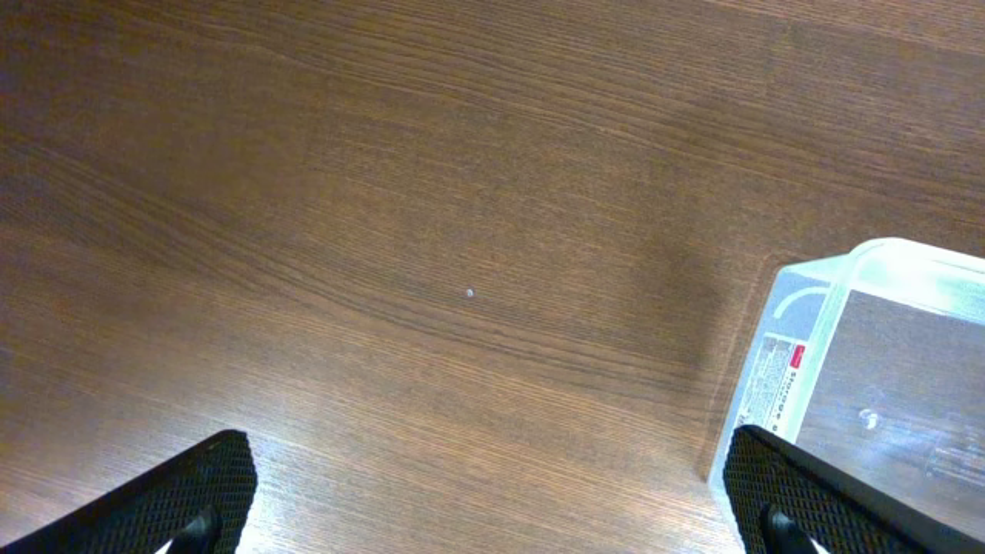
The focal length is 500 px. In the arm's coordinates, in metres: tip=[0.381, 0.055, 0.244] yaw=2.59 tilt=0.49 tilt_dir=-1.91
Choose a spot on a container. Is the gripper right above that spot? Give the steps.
Container: at (859, 385)
Going straight down, the gripper lands at: (532, 334)
Offset right in the picture ≈ 0.215 m
Offset up in the picture ≈ -0.031 m
Picture right, in the arm's axes = (cos(yaw), sin(yaw)) = (cos(2.59), sin(2.59)) = (-0.852, 0.524)
Picture up, in the arm's axes = (-sin(yaw), cos(yaw)) = (-0.524, -0.852)
Move = offset right × picture right + offset up × picture up = 0.215 × (-0.852, 0.524) + (-0.031) × (-0.524, -0.852) = (-0.167, 0.139) m
New position = tip + move = (0.381, 0.055) + (-0.167, 0.139) = (0.214, 0.194) m
Length of the move = √((-0.167)² + 0.139²) = 0.217 m
Lined up (within 0.02 m)? 0.217 ≥ 0.02, so no
